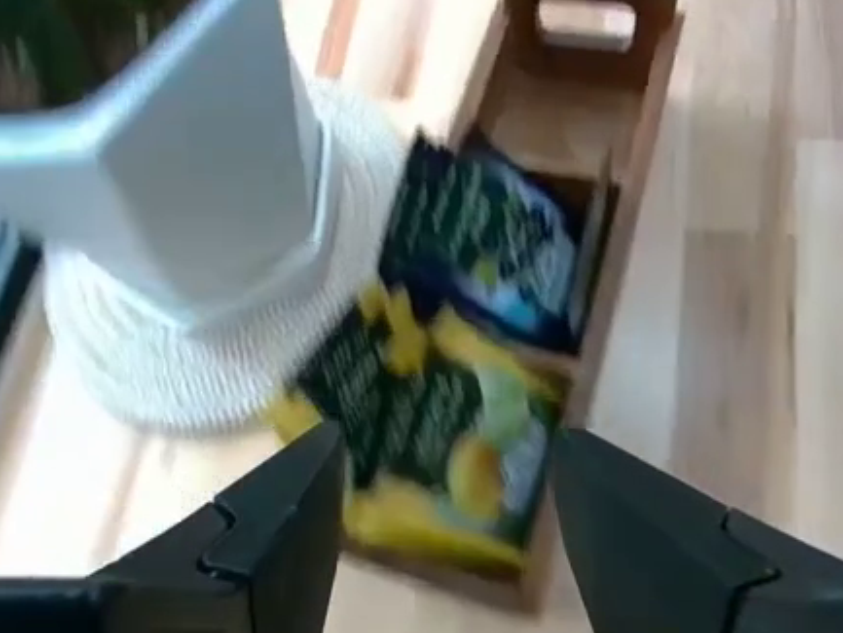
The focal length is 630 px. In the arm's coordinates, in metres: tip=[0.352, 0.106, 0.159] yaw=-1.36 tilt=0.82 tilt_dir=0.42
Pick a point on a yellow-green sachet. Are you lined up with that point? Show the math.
Yellow-green sachet: pixel (439, 431)
Spot straight below the gripper: (511, 546)
Error right in the picture ≈ -0.019 m
Error up in the picture ≈ 0.032 m
Picture right, in the arm's axes = (cos(yaw), sin(yaw)) = (cos(-1.36), sin(-1.36)) = (0.209, -0.978)
Picture up, in the arm's axes = (-sin(yaw), cos(yaw)) = (0.978, 0.209)
Move = error right · picture right + error up · picture up = -0.019 · (0.209, -0.978) + 0.032 · (0.978, 0.209) = (0.027, 0.025) m
New position = tip + move = (0.352, 0.106) + (0.027, 0.025) = (0.379, 0.131) m
Distance to move = √(0.027² + 0.025²) = 0.037 m
Lined up (within 0.02 m)? 0.037 ≥ 0.02, so no
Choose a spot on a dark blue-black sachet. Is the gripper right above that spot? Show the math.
Dark blue-black sachet: pixel (487, 238)
Spot straight below the gripper: (511, 546)
Error right in the picture ≈ 0.001 m
Error up in the picture ≈ 0.104 m
Picture right, in the arm's axes = (cos(yaw), sin(yaw)) = (cos(-1.36), sin(-1.36)) = (0.209, -0.978)
Picture up, in the arm's axes = (-sin(yaw), cos(yaw)) = (0.978, 0.209)
Move = error right · picture right + error up · picture up = 0.001 · (0.209, -0.978) + 0.104 · (0.978, 0.209) = (0.102, 0.021) m
New position = tip + move = (0.352, 0.106) + (0.102, 0.021) = (0.454, 0.127) m
Distance to move = √(0.102² + 0.021²) = 0.104 m
Lined up (within 0.02 m)? 0.104 ≥ 0.02, so no
